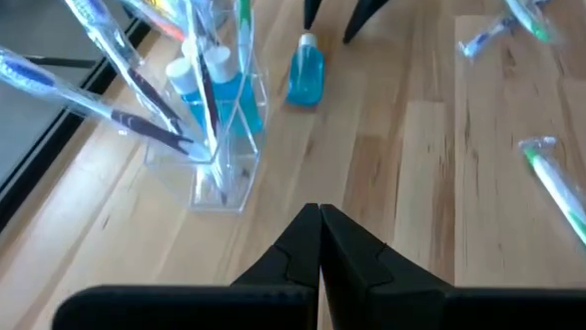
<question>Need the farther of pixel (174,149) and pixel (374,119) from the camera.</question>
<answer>Pixel (374,119)</answer>
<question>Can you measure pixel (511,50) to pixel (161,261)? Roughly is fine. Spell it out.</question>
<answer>Four hundred seven millimetres</answer>
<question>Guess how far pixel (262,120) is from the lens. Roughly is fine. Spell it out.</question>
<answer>Three hundred thirty-three millimetres</answer>
